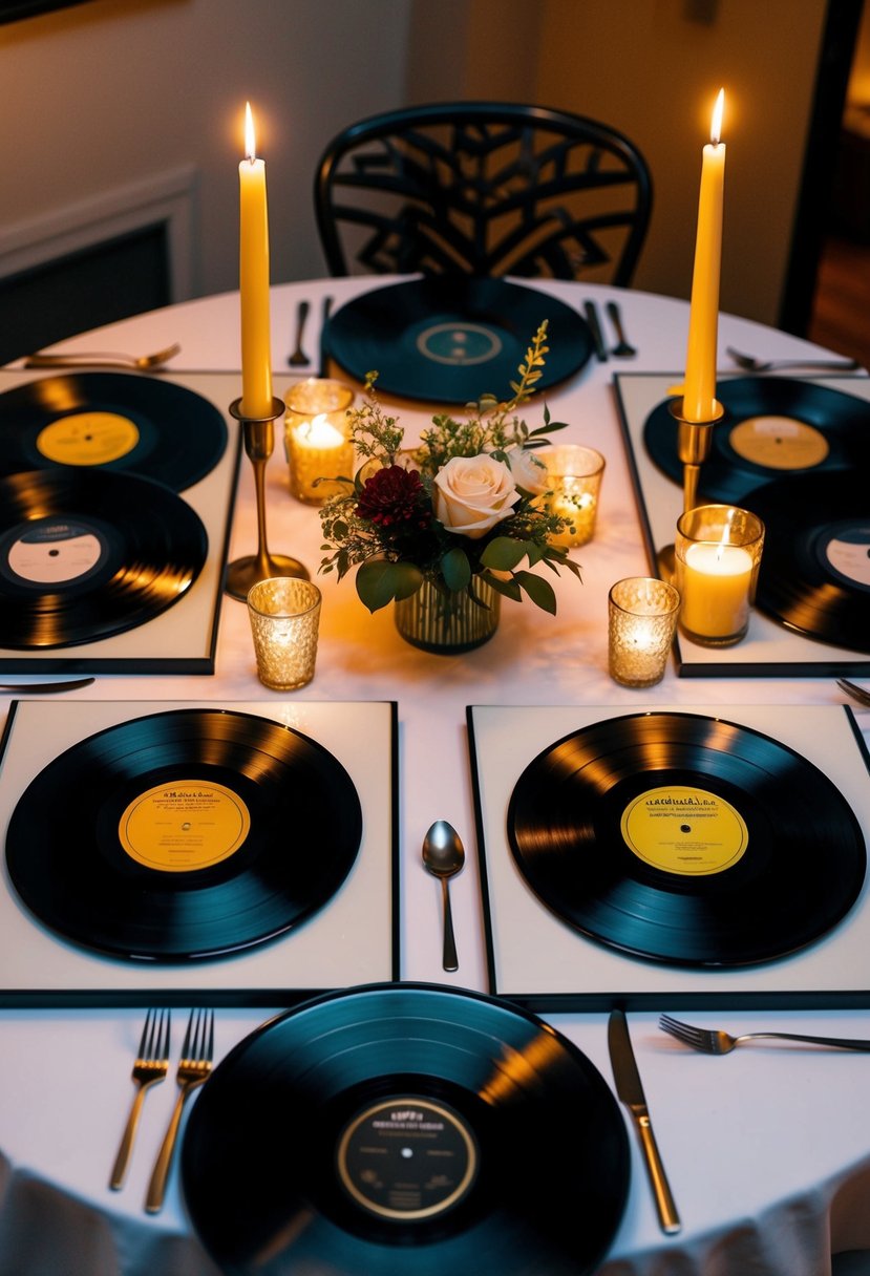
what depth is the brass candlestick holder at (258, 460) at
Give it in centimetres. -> ~188.0 cm
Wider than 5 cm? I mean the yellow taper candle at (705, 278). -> Nope
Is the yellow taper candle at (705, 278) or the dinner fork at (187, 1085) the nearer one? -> The dinner fork
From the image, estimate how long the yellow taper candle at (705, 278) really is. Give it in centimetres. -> ~28.1 cm
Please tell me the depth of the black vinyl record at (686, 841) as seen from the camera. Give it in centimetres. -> ~169.1 cm
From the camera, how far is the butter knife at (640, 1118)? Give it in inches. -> ~59.5 in
